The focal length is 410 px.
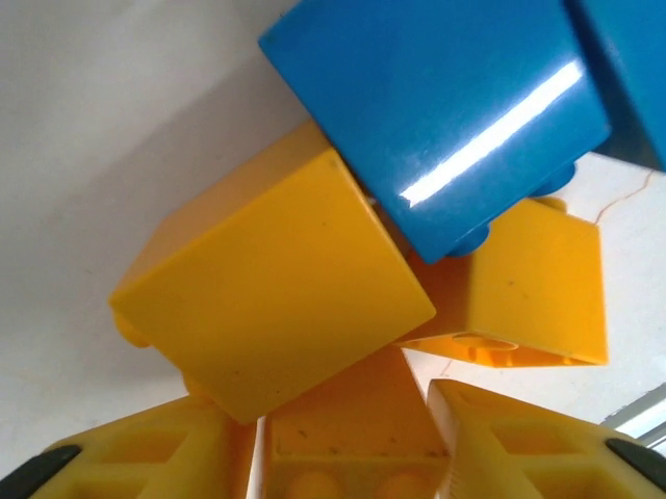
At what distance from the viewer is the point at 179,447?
0.06 metres

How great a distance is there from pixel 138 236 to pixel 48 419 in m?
0.06

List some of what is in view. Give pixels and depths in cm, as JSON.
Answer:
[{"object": "yellow lego", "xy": [355, 412], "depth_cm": 7.3}]

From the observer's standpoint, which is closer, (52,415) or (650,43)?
(650,43)

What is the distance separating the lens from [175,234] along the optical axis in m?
0.07

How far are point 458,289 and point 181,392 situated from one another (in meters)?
0.07

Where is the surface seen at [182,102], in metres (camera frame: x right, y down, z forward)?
(-0.028, -0.027, 0.075)

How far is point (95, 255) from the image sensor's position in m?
0.09

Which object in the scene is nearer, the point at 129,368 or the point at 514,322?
the point at 514,322

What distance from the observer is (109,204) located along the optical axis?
81 millimetres

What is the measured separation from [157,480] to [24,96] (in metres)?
0.07

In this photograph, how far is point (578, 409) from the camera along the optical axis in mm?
128

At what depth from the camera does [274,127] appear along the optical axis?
79 mm

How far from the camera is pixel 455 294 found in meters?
0.07

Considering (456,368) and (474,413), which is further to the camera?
(456,368)

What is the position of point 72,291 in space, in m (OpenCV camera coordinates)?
(-0.057, 0.009, 0.088)

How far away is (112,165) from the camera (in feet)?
0.26

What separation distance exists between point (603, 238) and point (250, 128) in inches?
3.51
